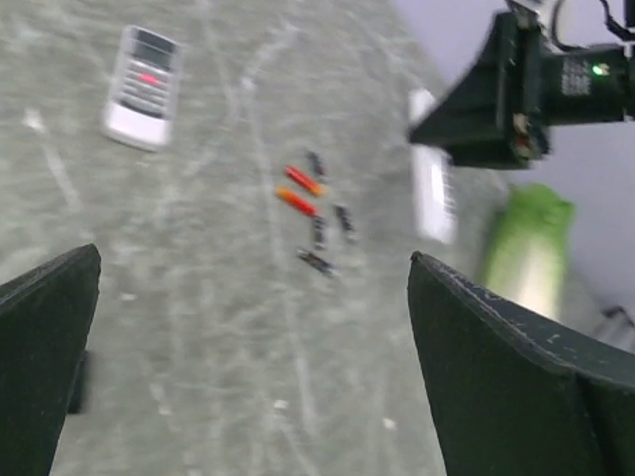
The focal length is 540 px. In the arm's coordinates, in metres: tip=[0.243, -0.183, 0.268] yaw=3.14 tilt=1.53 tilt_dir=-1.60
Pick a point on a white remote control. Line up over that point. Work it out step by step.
White remote control: pixel (141, 104)
Where the gripper would land: (58, 443)
Gap right in the image ≈ 0.001 m
Gap up in the image ≈ 0.273 m
Image right, in the arm's axes = (cos(yaw), sin(yaw)) = (cos(3.14), sin(3.14)) = (-1.000, 0.002)
Image up, in the arm's axes = (-sin(yaw), cos(yaw)) = (-0.002, -1.000)
Move = gap right × image right + gap up × image up = 0.001 × (-1.000, 0.002) + 0.273 × (-0.002, -1.000) = (-0.002, -0.273) m
Target = tip + move = (0.243, -0.183) + (-0.002, -0.273) = (0.241, -0.456) m
Length of the move = √((-0.002)² + (-0.273)²) = 0.273 m
Lined up already (within 0.02 m)? 0.273 ≥ 0.02, so no
